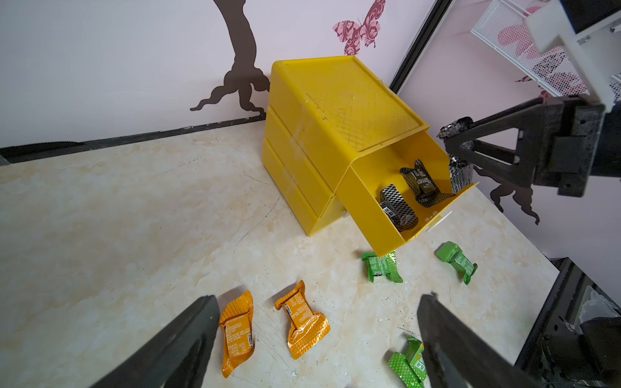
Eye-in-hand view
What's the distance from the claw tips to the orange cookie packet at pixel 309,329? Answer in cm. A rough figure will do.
29 cm
